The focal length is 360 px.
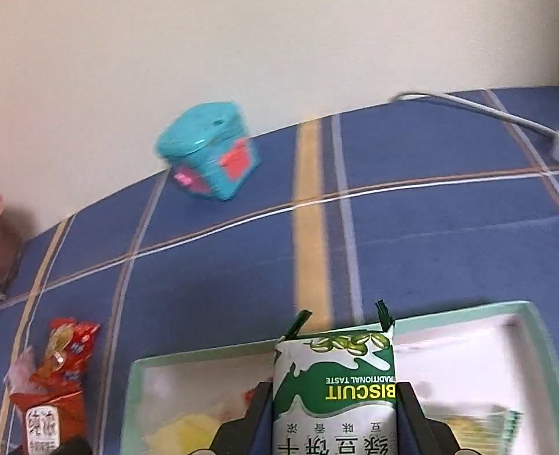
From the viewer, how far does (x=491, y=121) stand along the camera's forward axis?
1.096ft

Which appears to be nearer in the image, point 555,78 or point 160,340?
point 160,340

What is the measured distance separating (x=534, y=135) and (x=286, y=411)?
375mm

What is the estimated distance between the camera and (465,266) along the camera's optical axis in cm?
23.4

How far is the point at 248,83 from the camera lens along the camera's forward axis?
16.01 inches

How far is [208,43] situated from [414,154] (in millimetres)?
263

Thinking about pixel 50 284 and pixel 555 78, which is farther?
pixel 50 284

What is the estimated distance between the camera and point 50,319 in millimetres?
380

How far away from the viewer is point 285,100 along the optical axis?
421mm

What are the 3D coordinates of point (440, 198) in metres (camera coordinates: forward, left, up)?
(0.282, -0.136, 0.029)

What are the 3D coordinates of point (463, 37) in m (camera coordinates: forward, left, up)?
(0.340, -0.203, 0.241)

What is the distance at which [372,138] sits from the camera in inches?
14.47

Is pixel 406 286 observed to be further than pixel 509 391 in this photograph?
Yes

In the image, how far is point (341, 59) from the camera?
1.251 feet

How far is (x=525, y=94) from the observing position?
0.353 m

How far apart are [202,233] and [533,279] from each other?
11.93 inches

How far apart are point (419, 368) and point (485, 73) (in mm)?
375
